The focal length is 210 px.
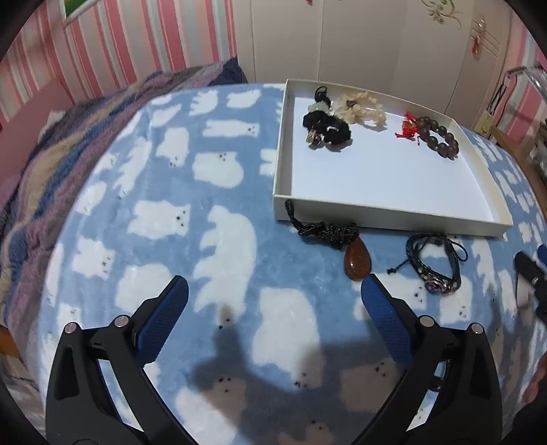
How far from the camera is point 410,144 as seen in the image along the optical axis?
0.25 metres

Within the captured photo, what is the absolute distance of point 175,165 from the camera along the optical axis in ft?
0.73

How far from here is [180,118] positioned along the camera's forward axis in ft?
0.91

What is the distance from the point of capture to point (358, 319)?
0.461 ft

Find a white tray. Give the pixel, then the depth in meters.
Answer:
[386,212], 0.154 meters

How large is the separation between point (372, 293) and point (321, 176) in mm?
143

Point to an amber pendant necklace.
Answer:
(357,262)

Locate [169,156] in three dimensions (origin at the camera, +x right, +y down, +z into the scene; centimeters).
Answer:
(-13.0, -7.7, 23.2)

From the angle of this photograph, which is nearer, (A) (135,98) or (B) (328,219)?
(B) (328,219)

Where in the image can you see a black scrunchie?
(328, 128)

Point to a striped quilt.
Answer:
[51,144]

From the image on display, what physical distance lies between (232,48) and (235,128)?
1490 mm

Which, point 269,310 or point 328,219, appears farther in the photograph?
point 328,219

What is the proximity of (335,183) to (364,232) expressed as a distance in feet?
0.19

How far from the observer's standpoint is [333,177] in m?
0.21

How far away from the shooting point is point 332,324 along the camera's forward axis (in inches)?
5.51

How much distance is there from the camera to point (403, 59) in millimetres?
671

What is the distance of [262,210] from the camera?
0.19 meters

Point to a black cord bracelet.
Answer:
[434,264]

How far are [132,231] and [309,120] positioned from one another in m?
0.23

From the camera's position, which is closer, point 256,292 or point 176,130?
point 256,292

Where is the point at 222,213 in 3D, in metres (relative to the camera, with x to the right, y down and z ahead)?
(-0.047, -0.005, 0.188)

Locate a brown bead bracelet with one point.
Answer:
(439, 139)
